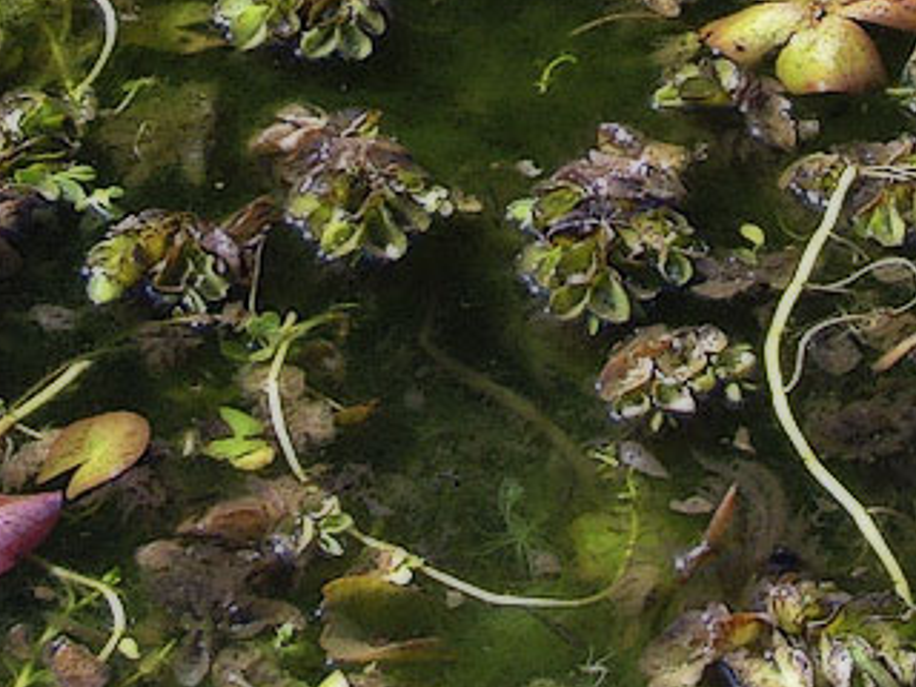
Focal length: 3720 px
* **the thin plant stem at pixel (785, 405) depth estimate (inches):** 45.1
